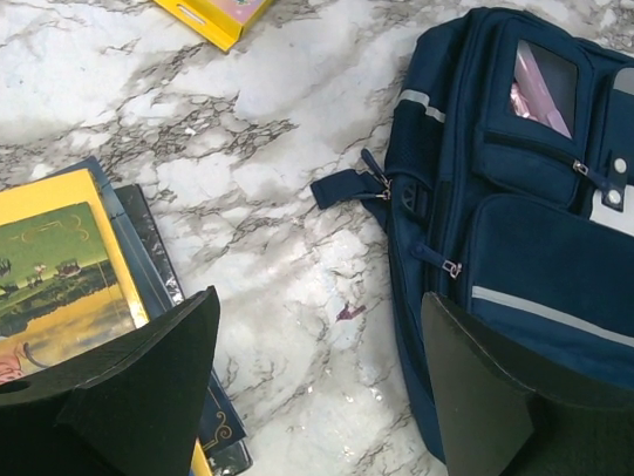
Find the distance between point column 404, row 135 and point column 573, row 206. Report lengths in mm. Best guess: 175 millimeters.
Pick the farther one: point column 402, row 120 or point column 200, row 319. Point column 402, row 120 is the more distant one.
quick q: point column 147, row 218 farther from cam than point column 557, row 74? No.
Estimate depth: point column 573, row 206. Report lengths in mm. Roughly 415 millimeters.
Compute the depth of point column 404, row 135 in camera coordinates. Report lengths in mm. I'd say 395 millimeters.
Please report the distance between the lens and point column 82, row 470. Report lengths in mm. Looks like 73 millimeters.
